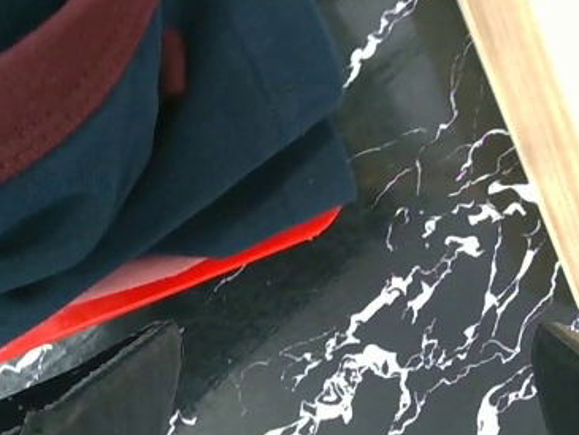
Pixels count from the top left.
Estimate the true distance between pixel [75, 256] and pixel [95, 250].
1.7 centimetres.
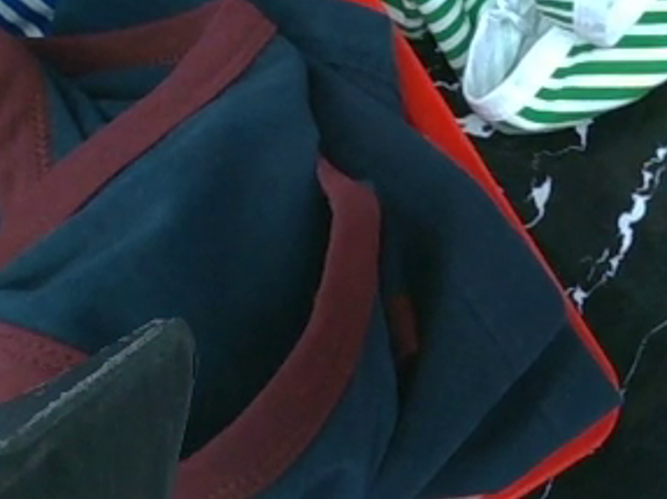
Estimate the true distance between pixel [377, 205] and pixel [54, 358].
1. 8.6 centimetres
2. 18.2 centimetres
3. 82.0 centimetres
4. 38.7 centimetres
1
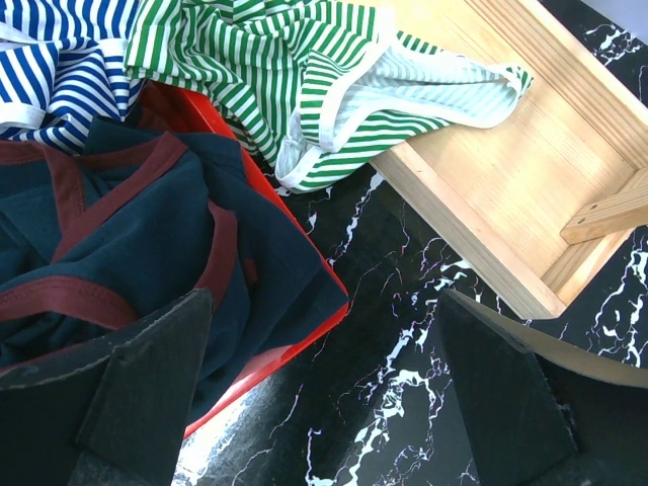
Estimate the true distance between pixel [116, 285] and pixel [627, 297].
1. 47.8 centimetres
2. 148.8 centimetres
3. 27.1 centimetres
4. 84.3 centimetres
1
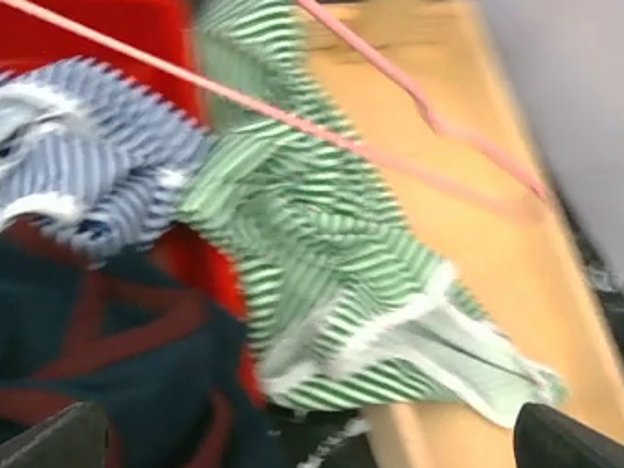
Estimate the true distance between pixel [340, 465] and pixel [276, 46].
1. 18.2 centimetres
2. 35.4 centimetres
2
